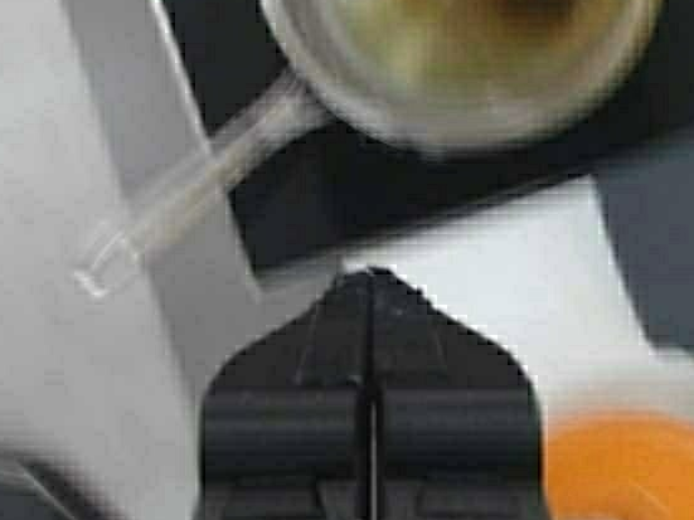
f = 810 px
Give a pixel on a pan, and its distance along the optical axis in cm. -> (454, 38), 43.2 cm
Say the depth of pixel (527, 338). Answer in cm. -> 44.3 cm.
